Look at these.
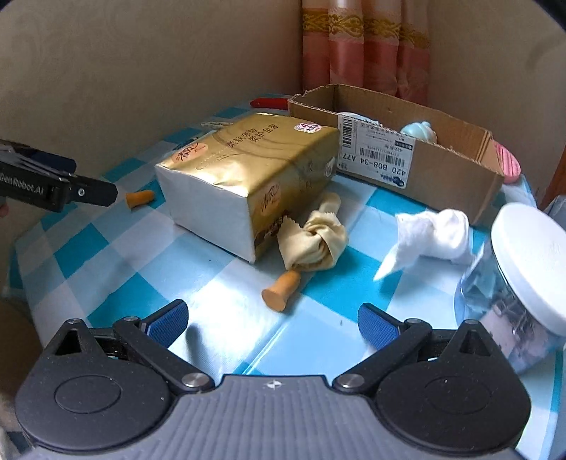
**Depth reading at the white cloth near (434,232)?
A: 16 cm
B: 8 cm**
A: 16 cm

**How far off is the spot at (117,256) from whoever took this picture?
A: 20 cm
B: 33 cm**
A: 20 cm

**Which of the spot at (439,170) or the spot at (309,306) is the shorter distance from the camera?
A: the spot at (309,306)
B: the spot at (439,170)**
A: the spot at (309,306)

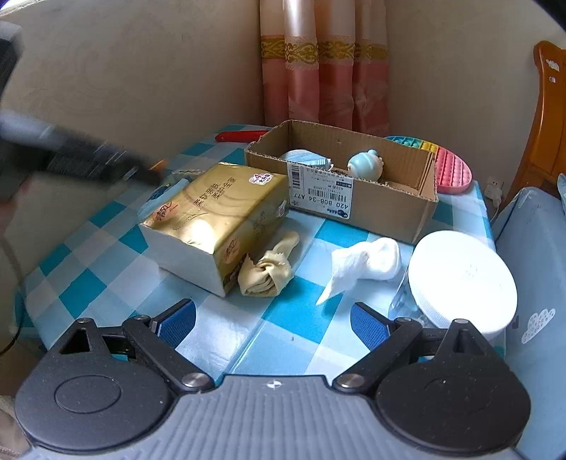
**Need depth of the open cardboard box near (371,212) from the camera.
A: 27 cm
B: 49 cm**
A: 27 cm

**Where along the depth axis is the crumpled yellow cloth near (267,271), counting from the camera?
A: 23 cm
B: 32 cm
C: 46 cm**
A: 23 cm

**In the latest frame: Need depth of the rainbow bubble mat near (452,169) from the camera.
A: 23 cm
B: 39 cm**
B: 39 cm

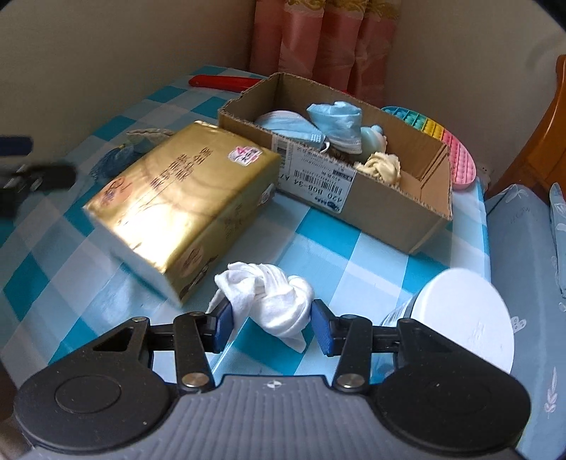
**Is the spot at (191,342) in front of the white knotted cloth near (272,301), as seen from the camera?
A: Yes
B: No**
A: Yes

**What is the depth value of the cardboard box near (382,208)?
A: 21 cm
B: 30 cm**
A: 21 cm

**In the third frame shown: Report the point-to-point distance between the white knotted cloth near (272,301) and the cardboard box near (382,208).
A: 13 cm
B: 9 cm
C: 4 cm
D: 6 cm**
A: 13 cm

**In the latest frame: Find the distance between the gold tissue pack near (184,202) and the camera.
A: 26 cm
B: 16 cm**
B: 16 cm

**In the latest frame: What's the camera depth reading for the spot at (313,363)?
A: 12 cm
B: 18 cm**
B: 18 cm

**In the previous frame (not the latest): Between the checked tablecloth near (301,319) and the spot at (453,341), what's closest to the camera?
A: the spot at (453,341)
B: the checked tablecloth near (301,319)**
A: the spot at (453,341)

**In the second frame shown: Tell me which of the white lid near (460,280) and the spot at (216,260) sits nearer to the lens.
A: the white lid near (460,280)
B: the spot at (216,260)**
A: the white lid near (460,280)

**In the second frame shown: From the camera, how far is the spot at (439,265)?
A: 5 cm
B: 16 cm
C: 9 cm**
B: 16 cm

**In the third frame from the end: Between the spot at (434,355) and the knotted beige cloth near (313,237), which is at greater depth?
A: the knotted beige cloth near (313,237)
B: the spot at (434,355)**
A: the knotted beige cloth near (313,237)

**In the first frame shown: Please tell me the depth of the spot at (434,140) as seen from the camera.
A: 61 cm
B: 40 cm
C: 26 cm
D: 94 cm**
C: 26 cm

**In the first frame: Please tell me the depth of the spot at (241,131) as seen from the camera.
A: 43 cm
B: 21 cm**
B: 21 cm

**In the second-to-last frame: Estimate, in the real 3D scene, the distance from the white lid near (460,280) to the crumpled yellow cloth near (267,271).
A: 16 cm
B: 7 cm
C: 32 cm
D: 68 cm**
A: 16 cm

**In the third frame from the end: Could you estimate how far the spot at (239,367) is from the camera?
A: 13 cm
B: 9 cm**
A: 13 cm

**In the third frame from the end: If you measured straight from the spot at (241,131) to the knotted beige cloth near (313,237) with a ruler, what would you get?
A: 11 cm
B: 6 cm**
A: 11 cm

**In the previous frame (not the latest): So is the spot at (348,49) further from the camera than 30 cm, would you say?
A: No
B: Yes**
B: Yes

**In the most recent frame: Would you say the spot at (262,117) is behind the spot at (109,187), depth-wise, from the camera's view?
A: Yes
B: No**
A: Yes

